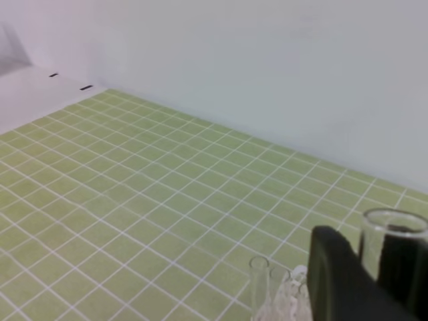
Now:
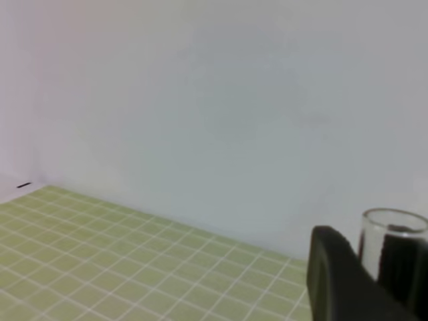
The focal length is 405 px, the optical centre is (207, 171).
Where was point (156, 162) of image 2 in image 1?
[217, 70]
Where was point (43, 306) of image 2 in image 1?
[121, 199]
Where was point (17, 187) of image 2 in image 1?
[81, 89]
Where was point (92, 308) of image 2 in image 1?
[164, 203]
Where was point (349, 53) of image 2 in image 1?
out of view
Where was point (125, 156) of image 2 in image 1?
[186, 62]
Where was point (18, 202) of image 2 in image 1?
[84, 105]
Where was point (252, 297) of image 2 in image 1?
[308, 202]
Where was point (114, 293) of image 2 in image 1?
[181, 191]
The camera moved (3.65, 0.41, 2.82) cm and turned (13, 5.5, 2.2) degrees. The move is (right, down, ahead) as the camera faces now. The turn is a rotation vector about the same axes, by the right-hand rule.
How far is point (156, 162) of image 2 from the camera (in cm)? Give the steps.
Same point in image 1: (217, 70)
Lens distortion: small
With the camera's turn undone = (217, 70) rotated by (-13, -5.5, -2.2) degrees = (176, 164)
Parallax in x = 176 - 156 = 20 px
Pixels from centre = 176 - 207 = -31 px
Depth = (focal length · move right - pixels from centre · move ahead) / parallax = (405 · 3.65 - (-31) · 2.82) / 20 = (1478.25 - (-87.42)) / 20 = 1565.67 / 20 = 78.3 cm
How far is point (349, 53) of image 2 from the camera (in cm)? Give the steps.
Same point in image 1: out of view, so can't triangulate
Depth by eye ≈ 53.8 cm
